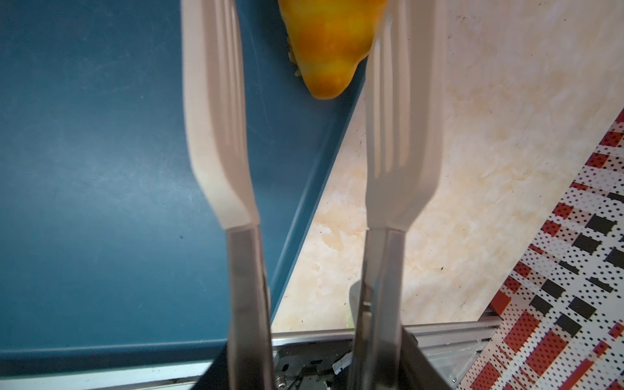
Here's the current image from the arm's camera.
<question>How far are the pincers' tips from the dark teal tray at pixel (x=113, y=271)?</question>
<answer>About 140 mm.</answer>
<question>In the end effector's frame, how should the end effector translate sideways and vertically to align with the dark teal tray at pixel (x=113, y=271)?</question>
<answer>Left by 131 mm, down by 21 mm.</answer>
